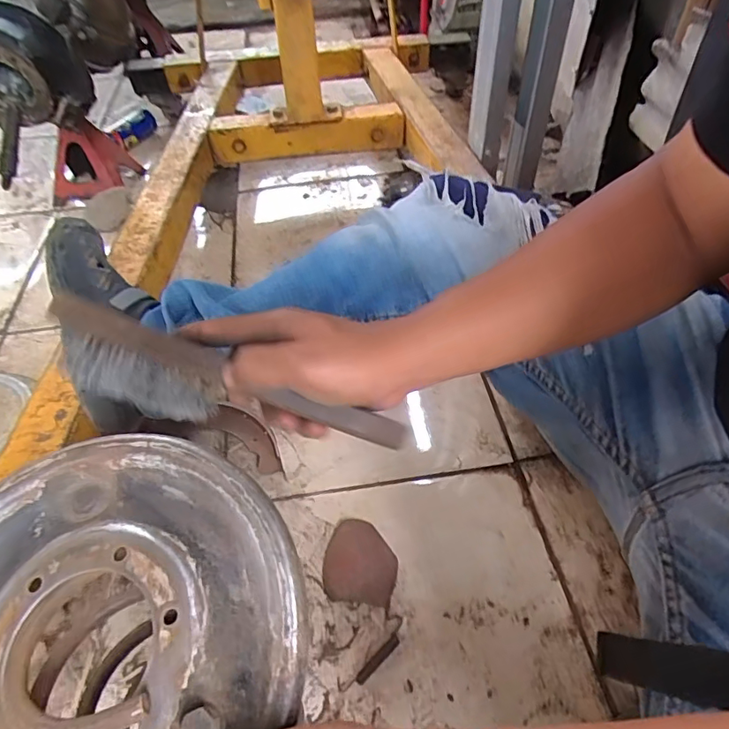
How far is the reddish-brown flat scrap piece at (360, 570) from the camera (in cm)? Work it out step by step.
Edges: (360, 519), (360, 604)
True span across the line of sight ≈ 10.3 cm
Apparent span = 604 - 519 = 85 px
Focal length ≈ 510 px
Depth = focal length * true span / apparent span = 510 * 10.3 / 85 = 61.8 cm
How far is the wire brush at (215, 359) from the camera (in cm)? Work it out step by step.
Edges: (51, 301), (401, 446)
True span across the line of sight ≈ 23.9 cm
Apparent span = sqrt((401 - 51)^2 + (446 - 301)^2) = 379 px
Depth = focal length * true span / apparent span = 510 * 23.9 / 379 = 32.2 cm
